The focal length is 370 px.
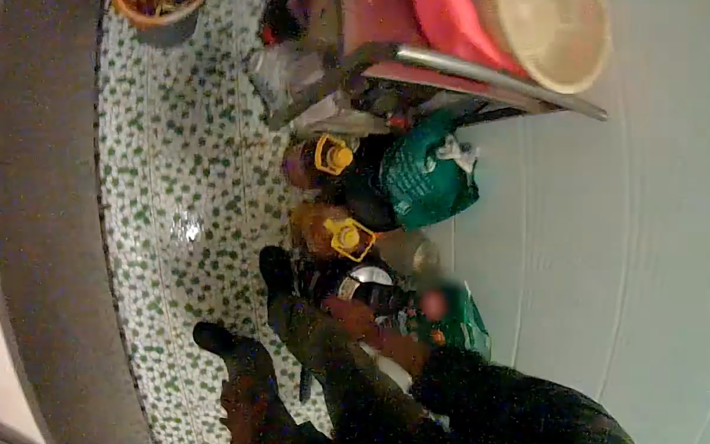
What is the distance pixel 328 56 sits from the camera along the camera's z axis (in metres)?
0.85

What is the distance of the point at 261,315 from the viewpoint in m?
1.13

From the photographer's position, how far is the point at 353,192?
3.659ft

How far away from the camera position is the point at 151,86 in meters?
0.93

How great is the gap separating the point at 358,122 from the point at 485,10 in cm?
56.4

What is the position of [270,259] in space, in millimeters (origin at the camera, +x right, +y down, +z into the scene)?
(-272, 120, 1160)

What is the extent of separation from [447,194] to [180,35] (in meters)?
0.94

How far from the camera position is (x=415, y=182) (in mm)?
1028

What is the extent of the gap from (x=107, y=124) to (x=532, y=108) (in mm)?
1144

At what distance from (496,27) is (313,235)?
85.5 cm

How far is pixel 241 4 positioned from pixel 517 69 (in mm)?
986

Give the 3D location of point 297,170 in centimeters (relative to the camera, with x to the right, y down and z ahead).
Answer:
(-18.0, -16.3, 114.4)

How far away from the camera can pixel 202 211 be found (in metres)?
1.05

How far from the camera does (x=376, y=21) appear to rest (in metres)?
0.81

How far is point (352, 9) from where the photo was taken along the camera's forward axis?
32.49 inches

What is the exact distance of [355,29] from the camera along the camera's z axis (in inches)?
32.66

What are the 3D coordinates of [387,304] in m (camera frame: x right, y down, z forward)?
(0.097, 0.242, 1.067)
